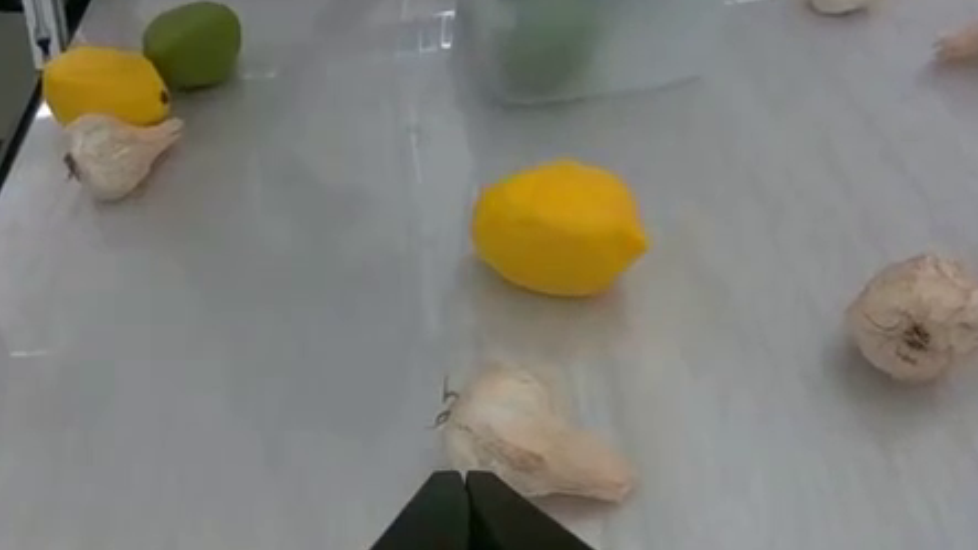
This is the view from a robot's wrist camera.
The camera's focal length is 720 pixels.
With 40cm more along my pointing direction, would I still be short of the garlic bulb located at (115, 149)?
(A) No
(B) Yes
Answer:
(A)
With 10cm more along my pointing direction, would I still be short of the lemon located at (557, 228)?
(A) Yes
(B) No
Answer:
(A)
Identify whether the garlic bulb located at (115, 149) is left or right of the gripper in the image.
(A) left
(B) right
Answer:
(A)
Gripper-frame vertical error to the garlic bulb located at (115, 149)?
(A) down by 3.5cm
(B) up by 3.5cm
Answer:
(B)
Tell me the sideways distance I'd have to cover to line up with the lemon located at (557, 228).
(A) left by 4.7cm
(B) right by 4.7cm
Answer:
(B)
